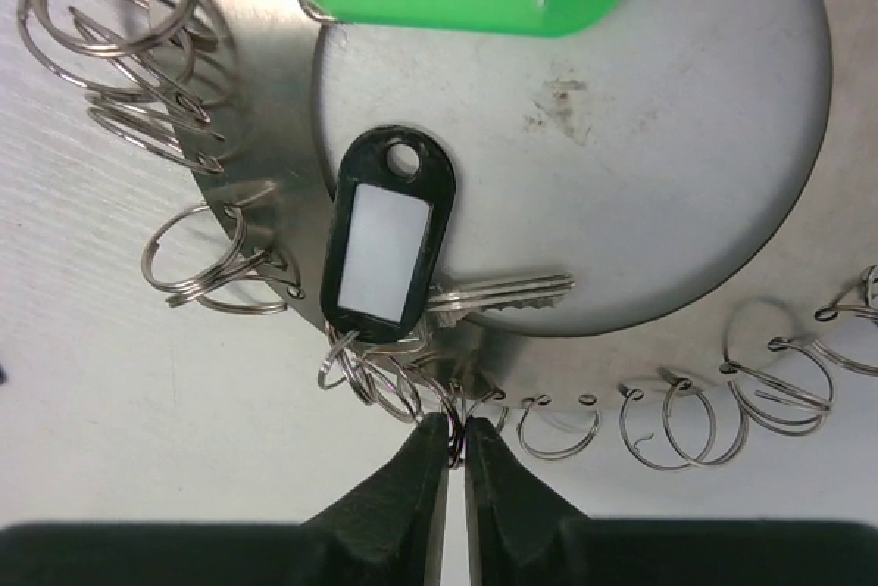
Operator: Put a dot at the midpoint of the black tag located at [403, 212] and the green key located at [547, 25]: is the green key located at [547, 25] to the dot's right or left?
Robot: right
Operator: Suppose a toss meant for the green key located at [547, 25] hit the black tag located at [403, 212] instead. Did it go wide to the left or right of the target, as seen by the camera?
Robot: left
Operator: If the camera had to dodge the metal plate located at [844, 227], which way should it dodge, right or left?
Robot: left
